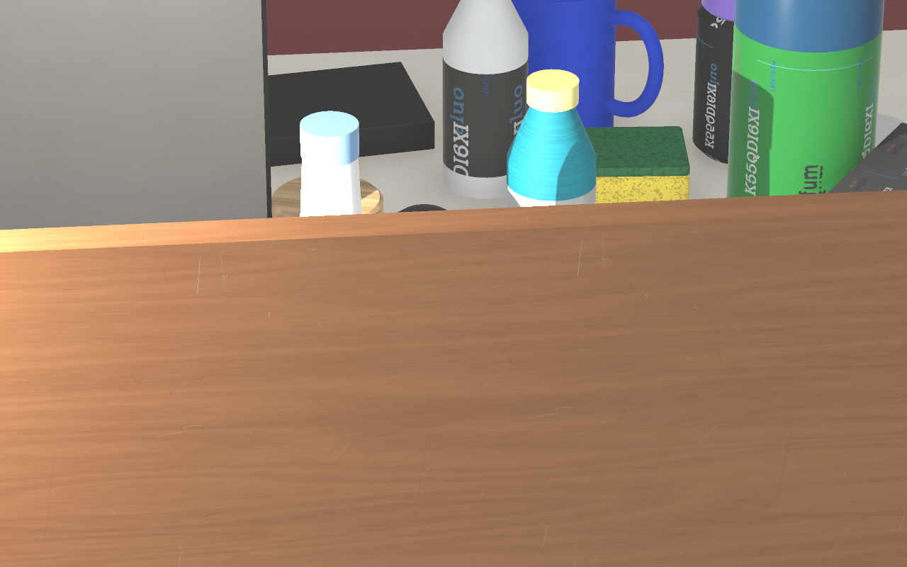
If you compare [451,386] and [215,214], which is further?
[215,214]

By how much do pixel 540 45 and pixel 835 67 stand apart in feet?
0.828

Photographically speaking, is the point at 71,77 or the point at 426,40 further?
the point at 426,40

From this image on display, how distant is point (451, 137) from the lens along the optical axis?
2.161 metres

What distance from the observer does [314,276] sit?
1.431m

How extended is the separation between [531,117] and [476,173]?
0.210 m

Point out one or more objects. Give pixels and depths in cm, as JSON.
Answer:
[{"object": "box", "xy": [357, 95], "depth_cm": 225.6}]

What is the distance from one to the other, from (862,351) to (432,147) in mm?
789

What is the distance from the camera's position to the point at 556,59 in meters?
2.189

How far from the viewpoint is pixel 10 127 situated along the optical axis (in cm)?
179.5

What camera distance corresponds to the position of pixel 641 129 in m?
2.170

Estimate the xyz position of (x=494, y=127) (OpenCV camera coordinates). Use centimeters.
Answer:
(2.6, -9.8, 214.6)

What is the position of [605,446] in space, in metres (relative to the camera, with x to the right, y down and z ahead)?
(0.066, 0.071, 1.485)

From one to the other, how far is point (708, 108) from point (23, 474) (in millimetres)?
835

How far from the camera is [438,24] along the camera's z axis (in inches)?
162.83

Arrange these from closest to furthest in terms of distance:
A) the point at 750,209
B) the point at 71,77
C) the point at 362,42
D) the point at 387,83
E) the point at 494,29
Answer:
the point at 750,209
the point at 71,77
the point at 494,29
the point at 387,83
the point at 362,42

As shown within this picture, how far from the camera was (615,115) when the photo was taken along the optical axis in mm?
2227

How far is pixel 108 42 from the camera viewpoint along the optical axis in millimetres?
1756
